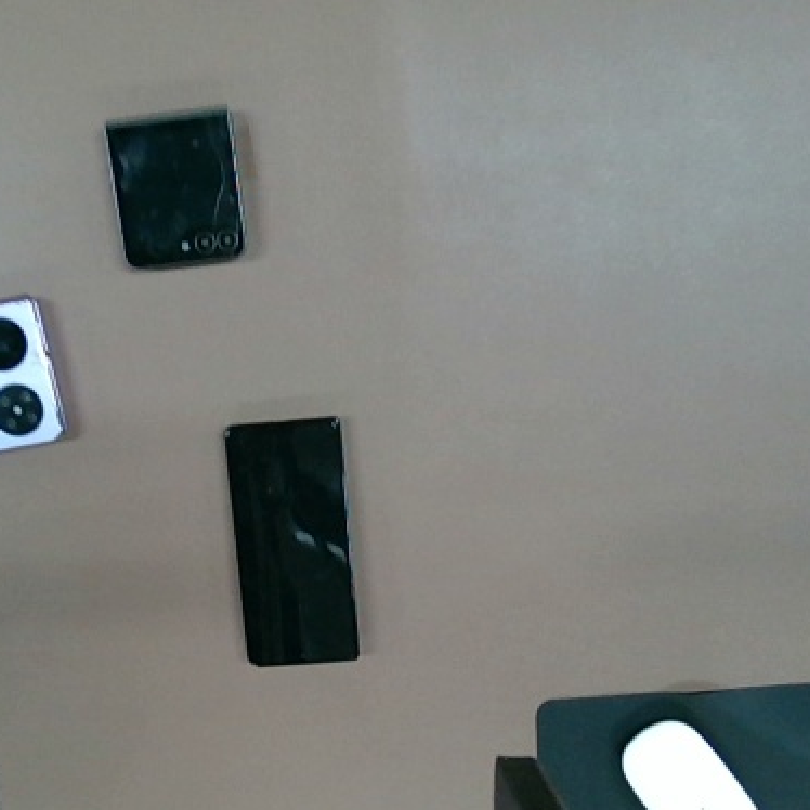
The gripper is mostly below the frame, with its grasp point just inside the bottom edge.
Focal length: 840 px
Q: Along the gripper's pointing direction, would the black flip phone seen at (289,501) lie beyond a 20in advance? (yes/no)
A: No
